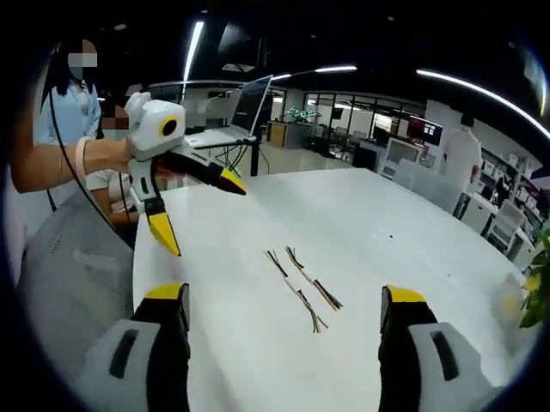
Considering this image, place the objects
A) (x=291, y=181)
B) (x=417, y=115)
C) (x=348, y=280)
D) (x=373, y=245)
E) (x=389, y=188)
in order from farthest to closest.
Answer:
(x=417, y=115)
(x=389, y=188)
(x=291, y=181)
(x=373, y=245)
(x=348, y=280)

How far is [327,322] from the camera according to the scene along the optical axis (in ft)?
0.732

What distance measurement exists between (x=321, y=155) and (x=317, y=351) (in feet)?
16.608

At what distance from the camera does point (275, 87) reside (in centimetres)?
514.3

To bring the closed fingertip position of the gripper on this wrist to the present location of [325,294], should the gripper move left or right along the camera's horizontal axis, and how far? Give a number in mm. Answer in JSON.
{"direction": "right", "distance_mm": 62}

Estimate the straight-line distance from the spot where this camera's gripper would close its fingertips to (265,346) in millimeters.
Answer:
140

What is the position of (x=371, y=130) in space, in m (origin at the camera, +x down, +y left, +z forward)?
(-2.309, -2.666, 4.510)

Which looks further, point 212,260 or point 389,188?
point 389,188

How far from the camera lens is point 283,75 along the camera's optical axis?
15.536 feet

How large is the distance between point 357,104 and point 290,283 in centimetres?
590.5

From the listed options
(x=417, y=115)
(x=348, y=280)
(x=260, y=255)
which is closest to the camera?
(x=348, y=280)

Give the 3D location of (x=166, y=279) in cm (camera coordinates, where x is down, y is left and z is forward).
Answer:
(12.2, 19.6, 24.8)

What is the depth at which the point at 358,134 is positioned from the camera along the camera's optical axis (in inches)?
183.46

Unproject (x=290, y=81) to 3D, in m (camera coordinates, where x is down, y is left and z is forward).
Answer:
(-4.217, -0.328, 4.978)

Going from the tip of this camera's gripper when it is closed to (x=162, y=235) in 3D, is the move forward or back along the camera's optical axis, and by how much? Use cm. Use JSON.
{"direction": "forward", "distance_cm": 3.3}

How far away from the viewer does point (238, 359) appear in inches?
6.40

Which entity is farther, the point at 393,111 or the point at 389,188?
the point at 393,111

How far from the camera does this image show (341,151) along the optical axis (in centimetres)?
482.6

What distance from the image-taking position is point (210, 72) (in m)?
4.079

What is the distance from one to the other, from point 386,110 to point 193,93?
19.499ft

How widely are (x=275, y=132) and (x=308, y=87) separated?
2055 mm

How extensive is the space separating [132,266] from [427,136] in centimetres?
380.6

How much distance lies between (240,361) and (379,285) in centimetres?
27.3

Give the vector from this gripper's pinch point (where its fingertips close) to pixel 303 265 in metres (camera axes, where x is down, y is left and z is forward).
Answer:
(0.052, -0.031, 0.197)

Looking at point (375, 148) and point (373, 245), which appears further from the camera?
point (375, 148)

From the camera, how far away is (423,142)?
2.345m

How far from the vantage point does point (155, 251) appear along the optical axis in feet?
0.965
